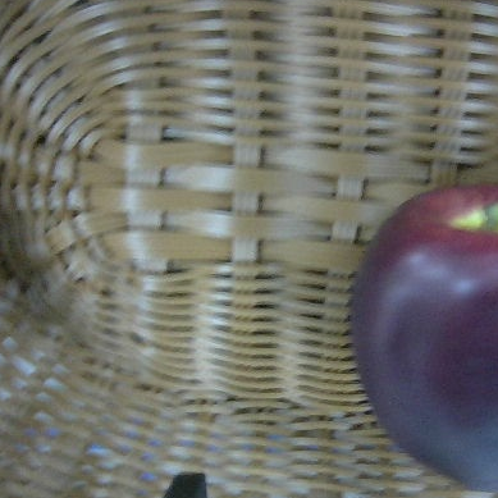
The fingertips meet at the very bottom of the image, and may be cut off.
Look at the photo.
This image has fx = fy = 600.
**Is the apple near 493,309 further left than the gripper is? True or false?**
False.

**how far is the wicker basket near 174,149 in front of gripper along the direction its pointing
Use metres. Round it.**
0.04

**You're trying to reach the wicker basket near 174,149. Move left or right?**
left

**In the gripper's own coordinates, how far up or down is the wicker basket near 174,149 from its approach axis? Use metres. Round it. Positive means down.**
-0.09

